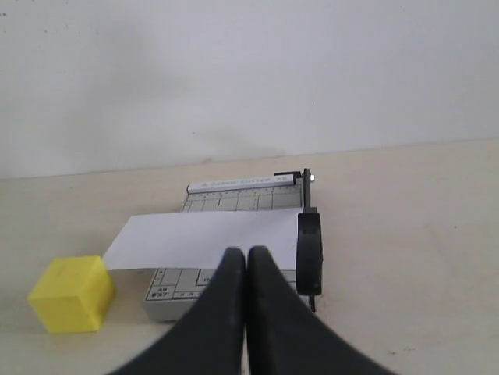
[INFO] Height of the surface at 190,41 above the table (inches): 9
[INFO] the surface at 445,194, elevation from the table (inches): 0
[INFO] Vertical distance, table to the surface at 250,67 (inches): 7
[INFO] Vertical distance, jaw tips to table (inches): 10
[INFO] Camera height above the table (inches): 14
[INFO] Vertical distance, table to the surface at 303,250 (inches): 5
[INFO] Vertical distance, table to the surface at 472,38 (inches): 7
